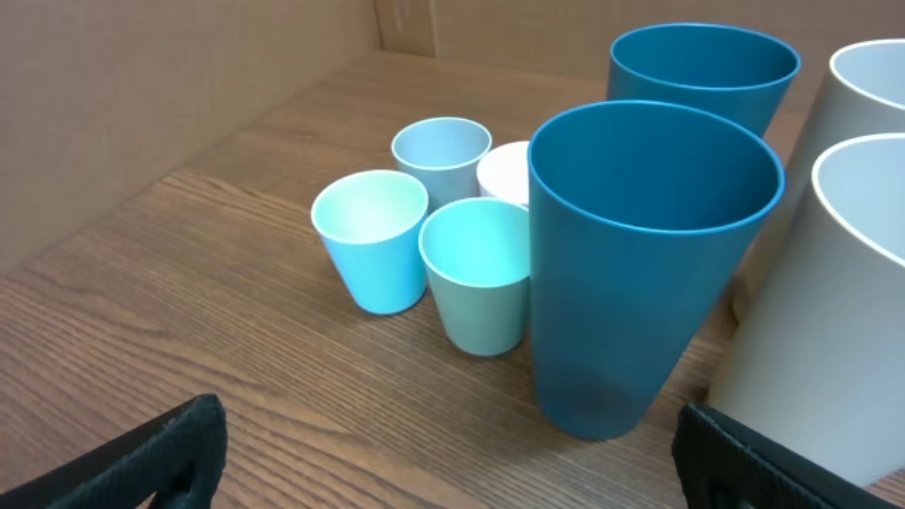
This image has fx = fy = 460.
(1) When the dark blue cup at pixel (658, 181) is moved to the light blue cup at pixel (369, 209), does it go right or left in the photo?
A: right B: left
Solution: B: left
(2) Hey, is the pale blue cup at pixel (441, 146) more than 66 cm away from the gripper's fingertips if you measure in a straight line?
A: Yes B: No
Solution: B: No
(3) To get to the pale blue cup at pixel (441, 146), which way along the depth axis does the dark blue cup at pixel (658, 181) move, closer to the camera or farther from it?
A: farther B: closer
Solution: A: farther
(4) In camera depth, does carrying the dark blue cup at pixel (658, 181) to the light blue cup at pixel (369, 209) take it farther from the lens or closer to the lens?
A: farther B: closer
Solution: A: farther
